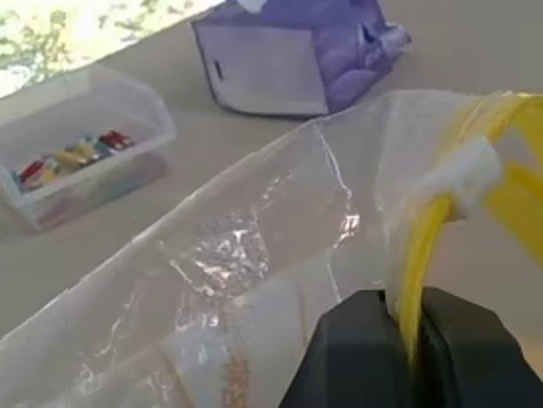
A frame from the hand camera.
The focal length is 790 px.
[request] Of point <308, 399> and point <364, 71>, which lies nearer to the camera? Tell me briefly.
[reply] Point <308, 399>, by the look of it.
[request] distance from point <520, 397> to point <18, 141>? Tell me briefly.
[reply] Estimated: 44.4 centimetres.
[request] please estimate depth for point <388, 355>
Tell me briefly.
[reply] Roughly 7.5 centimetres.
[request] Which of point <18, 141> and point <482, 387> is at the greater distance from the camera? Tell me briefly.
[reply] Probably point <18, 141>.
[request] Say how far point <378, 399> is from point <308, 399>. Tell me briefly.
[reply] They're about 0.6 centimetres apart.
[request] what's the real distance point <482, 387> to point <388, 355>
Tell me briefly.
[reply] Straight line: 1.0 centimetres.
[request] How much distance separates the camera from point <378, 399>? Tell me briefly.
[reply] Around 6.9 centimetres.
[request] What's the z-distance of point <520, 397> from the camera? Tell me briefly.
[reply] It's 6.9 centimetres away.
